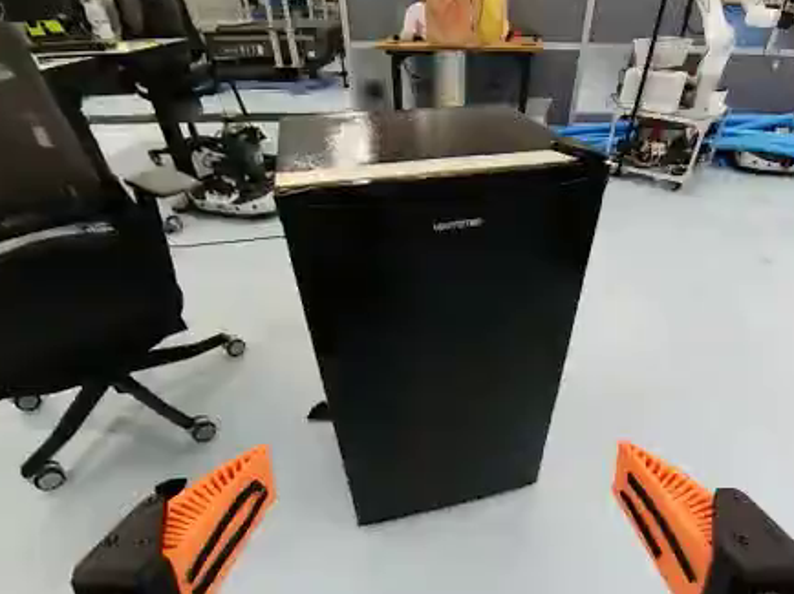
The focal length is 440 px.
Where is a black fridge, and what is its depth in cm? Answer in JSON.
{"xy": [445, 333], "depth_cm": 71.7}
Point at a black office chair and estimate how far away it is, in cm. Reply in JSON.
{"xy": [24, 207], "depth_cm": 90.6}
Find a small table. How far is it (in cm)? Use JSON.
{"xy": [463, 46], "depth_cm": 250.5}
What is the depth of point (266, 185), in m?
2.410
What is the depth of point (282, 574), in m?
0.950
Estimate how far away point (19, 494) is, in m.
1.106
